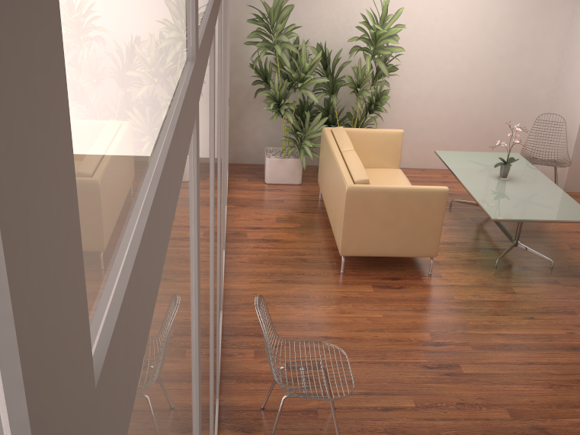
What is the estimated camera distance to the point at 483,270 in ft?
19.8

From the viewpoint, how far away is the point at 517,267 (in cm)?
614

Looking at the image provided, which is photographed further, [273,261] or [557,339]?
[273,261]

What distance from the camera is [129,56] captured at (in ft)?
1.64

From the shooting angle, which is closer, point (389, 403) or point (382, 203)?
point (389, 403)

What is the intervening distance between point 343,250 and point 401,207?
605 mm

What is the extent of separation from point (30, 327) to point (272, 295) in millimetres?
5220

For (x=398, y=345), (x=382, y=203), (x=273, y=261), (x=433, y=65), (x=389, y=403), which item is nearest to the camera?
(x=389, y=403)

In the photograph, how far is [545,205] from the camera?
604 centimetres

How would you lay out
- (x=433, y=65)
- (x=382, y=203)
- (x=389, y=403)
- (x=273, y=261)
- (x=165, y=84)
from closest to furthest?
(x=165, y=84) → (x=389, y=403) → (x=382, y=203) → (x=273, y=261) → (x=433, y=65)

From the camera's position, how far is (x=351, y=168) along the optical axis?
19.3 feet

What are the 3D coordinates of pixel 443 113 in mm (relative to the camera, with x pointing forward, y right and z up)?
(8310, 1862, 1264)

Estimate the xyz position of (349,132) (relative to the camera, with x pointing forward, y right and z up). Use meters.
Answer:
(7.12, 0.62, 0.88)

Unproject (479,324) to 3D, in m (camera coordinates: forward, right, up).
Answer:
(5.17, 1.45, -0.83)

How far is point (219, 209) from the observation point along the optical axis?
11.5 feet

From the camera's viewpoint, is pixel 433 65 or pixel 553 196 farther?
pixel 433 65

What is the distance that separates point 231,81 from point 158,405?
295 inches

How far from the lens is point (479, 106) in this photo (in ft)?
27.3

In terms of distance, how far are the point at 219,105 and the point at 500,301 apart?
3.33 meters

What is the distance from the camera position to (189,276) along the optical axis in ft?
3.97

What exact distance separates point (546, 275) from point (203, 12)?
518cm

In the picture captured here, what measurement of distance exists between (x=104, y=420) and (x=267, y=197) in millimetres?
7016

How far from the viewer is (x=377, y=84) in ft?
24.9
